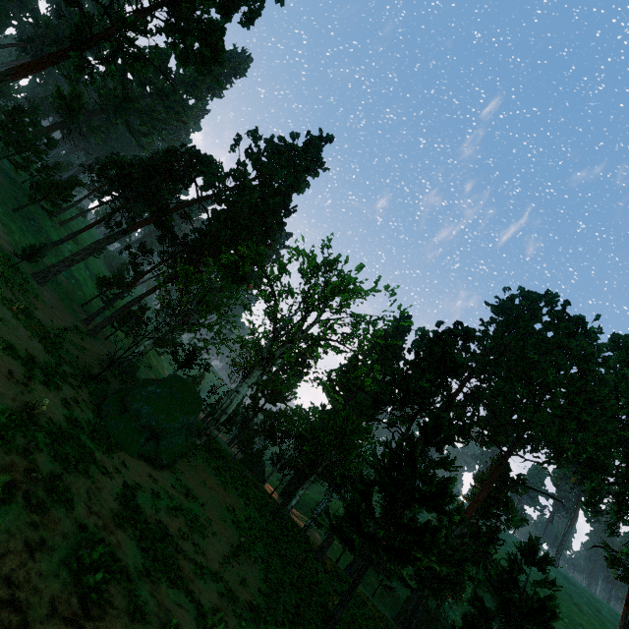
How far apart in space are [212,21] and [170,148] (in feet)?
66.4

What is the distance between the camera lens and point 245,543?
1888cm

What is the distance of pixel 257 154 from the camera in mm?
43125

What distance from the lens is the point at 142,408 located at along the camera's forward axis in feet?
66.0

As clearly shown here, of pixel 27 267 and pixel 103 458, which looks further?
pixel 27 267

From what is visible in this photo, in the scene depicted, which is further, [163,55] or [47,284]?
[163,55]

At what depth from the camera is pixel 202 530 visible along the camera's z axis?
16.7m

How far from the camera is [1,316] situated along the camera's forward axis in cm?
1648

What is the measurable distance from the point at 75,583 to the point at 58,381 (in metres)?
11.8

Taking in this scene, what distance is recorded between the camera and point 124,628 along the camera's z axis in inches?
306

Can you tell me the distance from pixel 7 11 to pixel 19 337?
93.3m

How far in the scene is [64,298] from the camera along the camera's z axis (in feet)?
123

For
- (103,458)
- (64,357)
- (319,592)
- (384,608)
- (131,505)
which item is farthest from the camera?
(384,608)

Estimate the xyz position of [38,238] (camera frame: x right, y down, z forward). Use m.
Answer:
(-36.51, -10.09, 41.66)

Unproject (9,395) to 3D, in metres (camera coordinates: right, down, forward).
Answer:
(-10.75, 2.86, 11.08)

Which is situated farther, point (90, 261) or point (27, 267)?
point (90, 261)

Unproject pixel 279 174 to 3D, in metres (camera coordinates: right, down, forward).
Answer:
(-4.75, -19.08, 42.84)

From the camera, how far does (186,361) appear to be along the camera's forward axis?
3956 cm

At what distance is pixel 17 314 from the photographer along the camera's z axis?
802 inches

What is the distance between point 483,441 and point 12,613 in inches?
2009

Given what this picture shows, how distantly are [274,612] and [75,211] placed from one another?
82.6 metres

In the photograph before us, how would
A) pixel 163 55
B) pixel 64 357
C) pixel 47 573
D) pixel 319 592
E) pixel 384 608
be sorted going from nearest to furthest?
pixel 47 573 < pixel 319 592 < pixel 64 357 < pixel 384 608 < pixel 163 55

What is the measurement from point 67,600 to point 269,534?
16.5m
